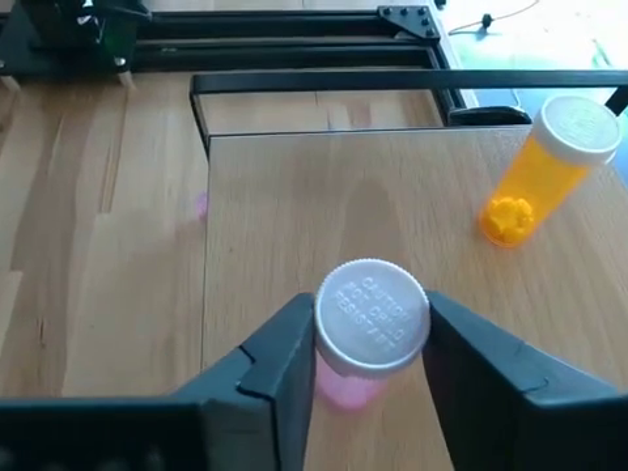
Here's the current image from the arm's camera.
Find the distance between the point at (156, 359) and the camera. Maybe 293 millimetres.
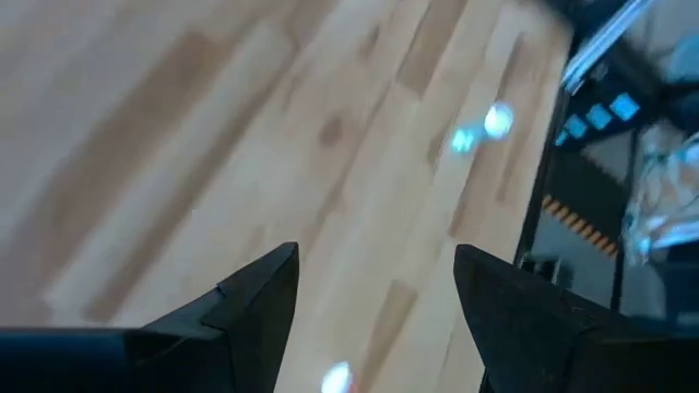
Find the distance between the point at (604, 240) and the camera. Maybe 1831 millimetres.
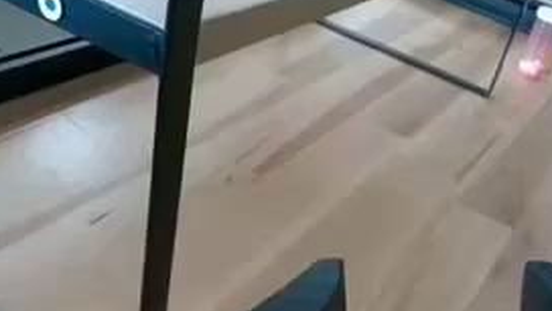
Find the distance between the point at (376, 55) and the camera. Maybe 552 millimetres.
